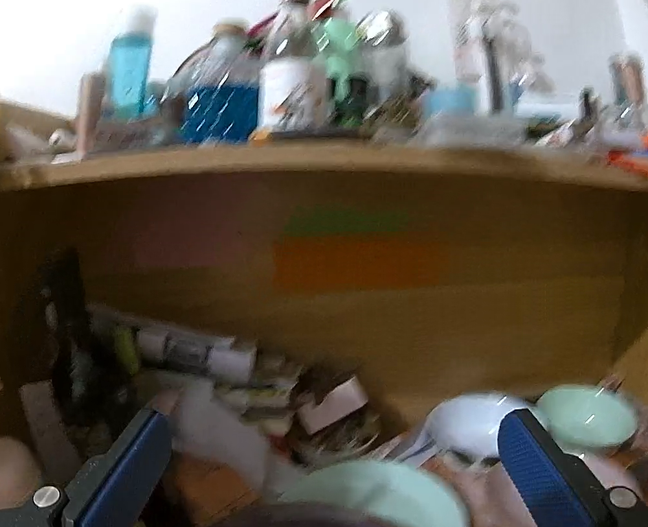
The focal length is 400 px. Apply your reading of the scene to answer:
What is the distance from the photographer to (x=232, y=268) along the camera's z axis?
0.46 meters

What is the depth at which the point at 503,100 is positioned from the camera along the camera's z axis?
39.6 centimetres

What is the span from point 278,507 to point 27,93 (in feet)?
1.97

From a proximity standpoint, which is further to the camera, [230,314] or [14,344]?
[230,314]

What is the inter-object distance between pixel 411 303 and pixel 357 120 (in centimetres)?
26.4

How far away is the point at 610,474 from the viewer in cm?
28.1

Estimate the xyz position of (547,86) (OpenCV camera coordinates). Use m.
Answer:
(0.301, -0.249, 0.444)

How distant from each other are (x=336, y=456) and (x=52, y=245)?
0.40 meters

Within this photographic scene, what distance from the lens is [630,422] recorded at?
36.6 centimetres

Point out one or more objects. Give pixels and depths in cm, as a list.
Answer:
- mint plate (401,502): 35.3 cm

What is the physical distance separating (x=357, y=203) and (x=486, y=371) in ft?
0.94

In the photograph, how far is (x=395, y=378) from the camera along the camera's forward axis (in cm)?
49.4

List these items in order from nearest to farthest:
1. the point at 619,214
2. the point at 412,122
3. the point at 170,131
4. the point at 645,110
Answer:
the point at 412,122 < the point at 170,131 < the point at 645,110 < the point at 619,214

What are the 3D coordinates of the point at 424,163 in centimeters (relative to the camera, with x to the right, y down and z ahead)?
(6.0, -6.1, 22.9)

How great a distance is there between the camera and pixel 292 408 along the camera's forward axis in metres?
0.40

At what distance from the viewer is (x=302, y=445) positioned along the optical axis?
40.7cm

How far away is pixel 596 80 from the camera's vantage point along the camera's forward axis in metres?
0.44
